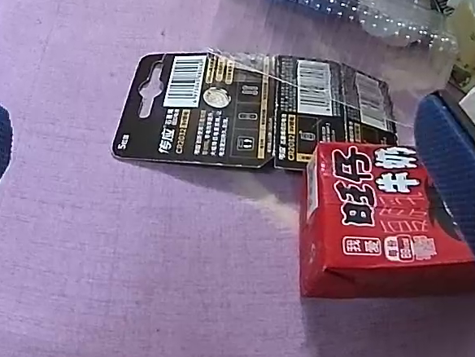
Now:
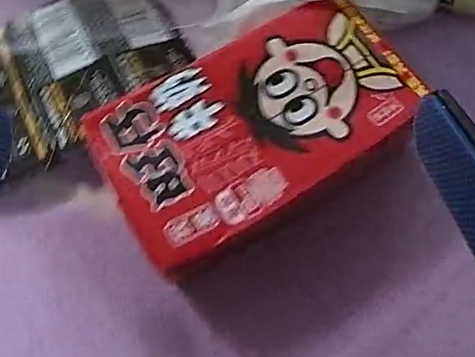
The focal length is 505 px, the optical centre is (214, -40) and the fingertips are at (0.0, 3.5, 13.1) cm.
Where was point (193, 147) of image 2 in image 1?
[387, 198]
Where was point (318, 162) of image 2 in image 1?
[462, 250]
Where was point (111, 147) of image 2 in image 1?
[332, 170]
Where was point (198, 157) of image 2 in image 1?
[387, 207]
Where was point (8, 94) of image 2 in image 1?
[254, 104]
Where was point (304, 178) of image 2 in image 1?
[448, 255]
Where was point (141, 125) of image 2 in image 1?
[359, 167]
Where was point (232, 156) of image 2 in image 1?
[409, 217]
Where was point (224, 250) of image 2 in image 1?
[362, 283]
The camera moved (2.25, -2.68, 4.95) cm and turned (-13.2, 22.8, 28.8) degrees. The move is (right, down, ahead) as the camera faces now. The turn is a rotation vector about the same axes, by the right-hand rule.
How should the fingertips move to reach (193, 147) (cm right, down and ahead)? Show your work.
Same point in image 1: (387, 198)
Lens distortion: large, but it mostly cancels out here
Without the rotation = (387, 198) rotated by (13.2, -22.8, -28.8) degrees = (236, 9)
Parallax in y = 9 - 147 = -138 px
Pixels from centre = 9 - (-40) = 49 px
Depth = (focal length · move down - pixels from centre · move ahead) / parallax = (505 · (-2.68) - 49 · 4.95) / (-138) = (-1353.4 - 242.55) / (-138) = -1595.95 / (-138) = 11.6 cm
Right of the camera ≈ -0.5 cm
Down from the camera ≈ 4.5 cm
From the fingertips = (right, down, depth) - fingertips = (-0.5, 4.5, 11.6) - (0.0, 3.5, 13.1) = (-0.5, 1.0, -1.5) cm
Between the fingers? yes
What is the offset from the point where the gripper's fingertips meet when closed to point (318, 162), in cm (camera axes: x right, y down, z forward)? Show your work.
Same point in image 1: (462, 250)
Lens distortion: too large to triangulate
Depth ≈ 11.6 cm
Right of the camera ≈ 2.6 cm
Down from the camera ≈ 5.0 cm
From the fingertips = (right, down, depth) - fingertips = (2.6, 5.0, 11.6) - (0.0, 3.5, 13.1) = (2.6, 1.5, -1.5) cm
Between the fingers? maybe
